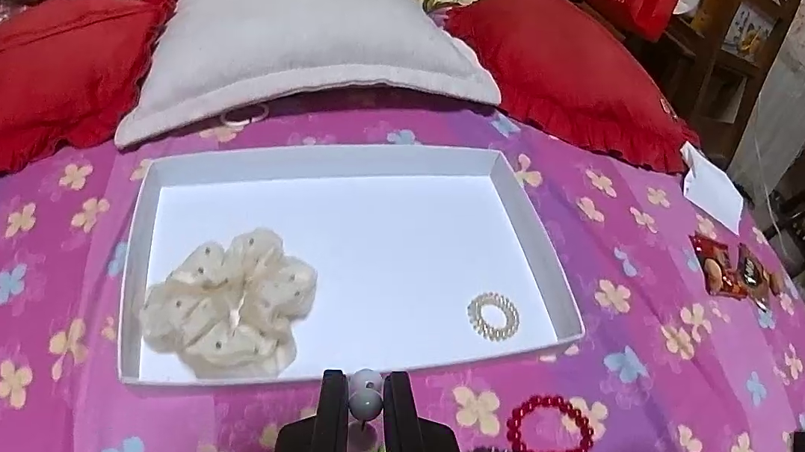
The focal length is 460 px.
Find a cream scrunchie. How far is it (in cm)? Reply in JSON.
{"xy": [228, 301], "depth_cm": 30.2}
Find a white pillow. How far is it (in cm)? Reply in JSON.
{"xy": [309, 36], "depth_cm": 42.4}
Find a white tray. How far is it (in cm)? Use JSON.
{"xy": [548, 267], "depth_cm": 36.9}
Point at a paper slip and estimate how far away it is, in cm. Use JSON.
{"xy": [714, 189], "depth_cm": 50.1}
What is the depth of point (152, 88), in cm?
40.2
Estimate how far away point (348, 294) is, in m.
0.35
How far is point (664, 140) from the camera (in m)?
0.51
